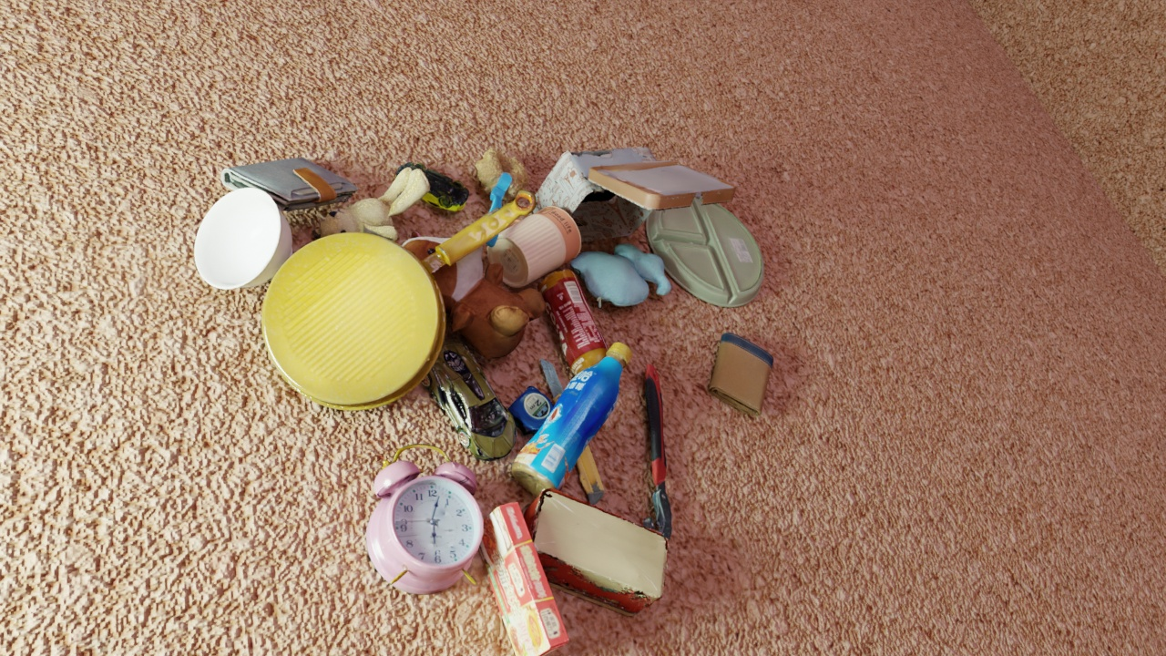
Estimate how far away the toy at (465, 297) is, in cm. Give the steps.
Edge pixels: (402, 244), (522, 338)
Actual size across the view ≈ 18.9 cm
Size in pixels = √((522 − 402)² + (338 − 244)²) = 152 px
Focal length ≈ 840 px
Depth = focal length × actual size / size in pixels = 840 × 18.9 / 152 = 104.4 cm
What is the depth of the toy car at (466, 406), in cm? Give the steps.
Edge pixels: (441, 350), (506, 455)
Actual size across the view ≈ 14.8 cm
Size in pixels = √((506 − 441)² + (455 − 350)²) = 123 px
Depth = focal length × actual size / size in pixels = 840 × 14.8 / 123 = 101.1 cm
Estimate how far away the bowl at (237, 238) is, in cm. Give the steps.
Edge pixels: (242, 188), (242, 288)
Actual size across the view ≈ 11.3 cm
Size in pixels = 288 − 188 = 100 px
Depth = focal length × actual size / size in pixels = 840 × 11.3 / 100 = 94.9 cm
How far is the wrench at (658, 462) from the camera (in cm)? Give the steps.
Edge pixels: (658, 373), (658, 532)
Actual size across the view ≈ 20.7 cm
Size in pixels = 532 − 373 = 159 px
Depth = focal length × actual size / size in pixels = 840 × 20.7 / 159 = 109.4 cm
